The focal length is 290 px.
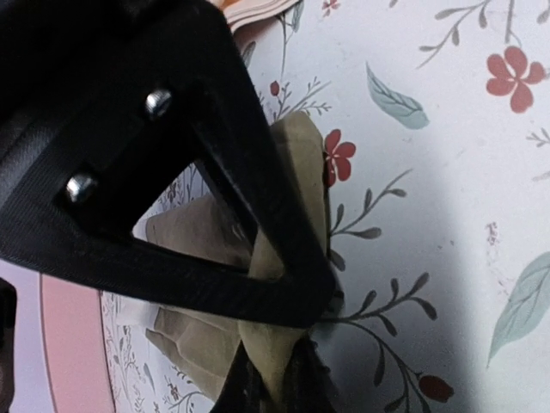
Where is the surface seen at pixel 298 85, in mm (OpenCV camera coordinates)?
(10, -47, 112)

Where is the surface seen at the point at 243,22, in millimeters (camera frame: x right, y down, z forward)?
(-14, -89, 127)

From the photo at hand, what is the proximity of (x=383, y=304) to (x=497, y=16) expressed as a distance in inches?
3.64

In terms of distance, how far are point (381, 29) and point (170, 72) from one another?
0.252ft

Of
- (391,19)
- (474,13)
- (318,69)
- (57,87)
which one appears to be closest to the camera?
(57,87)

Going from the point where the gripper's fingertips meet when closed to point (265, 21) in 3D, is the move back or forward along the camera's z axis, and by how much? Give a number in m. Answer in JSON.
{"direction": "forward", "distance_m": 0.041}

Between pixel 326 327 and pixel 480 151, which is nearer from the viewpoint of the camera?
pixel 480 151

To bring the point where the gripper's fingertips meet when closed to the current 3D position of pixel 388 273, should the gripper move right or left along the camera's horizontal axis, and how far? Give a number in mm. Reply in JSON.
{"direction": "right", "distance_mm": 32}

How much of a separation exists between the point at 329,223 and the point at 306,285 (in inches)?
1.08

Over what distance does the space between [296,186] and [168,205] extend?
12.0 centimetres

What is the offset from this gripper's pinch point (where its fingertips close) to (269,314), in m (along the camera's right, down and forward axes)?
(-0.001, -0.024, -0.025)

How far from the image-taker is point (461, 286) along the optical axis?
0.061 m

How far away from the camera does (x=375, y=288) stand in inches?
3.11

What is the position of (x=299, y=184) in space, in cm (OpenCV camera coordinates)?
(0.8, -0.5, 9.0)

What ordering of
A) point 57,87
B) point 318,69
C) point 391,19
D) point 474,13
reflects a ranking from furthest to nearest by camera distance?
point 318,69, point 391,19, point 474,13, point 57,87

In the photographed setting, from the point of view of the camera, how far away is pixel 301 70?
0.112m

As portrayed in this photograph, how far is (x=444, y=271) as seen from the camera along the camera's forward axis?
6.5 centimetres

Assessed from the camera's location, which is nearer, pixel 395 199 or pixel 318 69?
pixel 395 199

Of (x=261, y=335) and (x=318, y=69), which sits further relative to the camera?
(x=318, y=69)

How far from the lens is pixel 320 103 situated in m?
0.103

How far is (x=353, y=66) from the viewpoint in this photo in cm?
9.3

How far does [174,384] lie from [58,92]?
0.187 metres

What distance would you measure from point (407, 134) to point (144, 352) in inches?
9.22

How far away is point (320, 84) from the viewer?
0.104 meters

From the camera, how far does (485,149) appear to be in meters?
0.061

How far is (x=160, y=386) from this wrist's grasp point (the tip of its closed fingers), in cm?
14.4

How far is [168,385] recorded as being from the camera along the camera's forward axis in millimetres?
165
